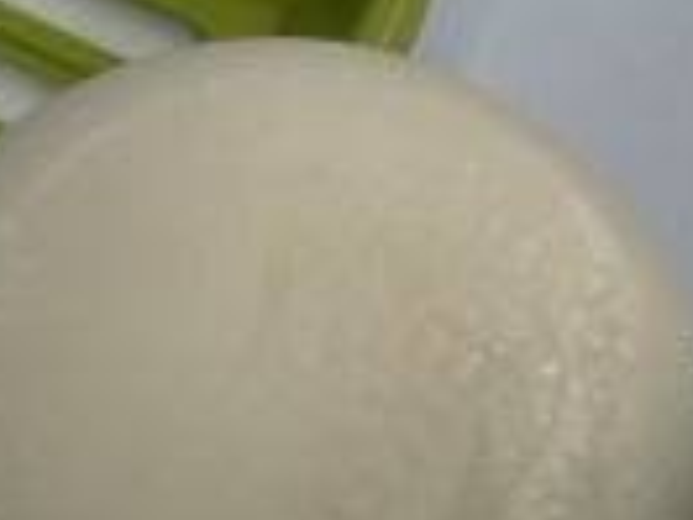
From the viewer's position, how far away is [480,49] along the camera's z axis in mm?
202

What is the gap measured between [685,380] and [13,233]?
0.047 meters

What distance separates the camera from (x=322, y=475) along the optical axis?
0.240 ft

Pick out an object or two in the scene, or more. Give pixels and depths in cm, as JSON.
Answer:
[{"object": "round white soap", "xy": [275, 491], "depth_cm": 7.3}]

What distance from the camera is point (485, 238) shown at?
0.259 feet

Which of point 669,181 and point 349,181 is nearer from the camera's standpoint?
point 349,181

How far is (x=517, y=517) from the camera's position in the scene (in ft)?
0.247

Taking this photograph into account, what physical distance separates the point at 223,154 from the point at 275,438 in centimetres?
1.9

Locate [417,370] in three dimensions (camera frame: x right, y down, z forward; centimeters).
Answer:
(0.4, 0.7, 7.5)

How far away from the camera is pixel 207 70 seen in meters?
0.080

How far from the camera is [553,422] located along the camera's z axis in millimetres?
77

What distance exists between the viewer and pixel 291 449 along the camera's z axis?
73mm

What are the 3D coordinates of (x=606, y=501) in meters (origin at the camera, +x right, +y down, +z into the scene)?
(0.017, 0.016, 0.077)

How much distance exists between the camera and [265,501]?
7.3 cm
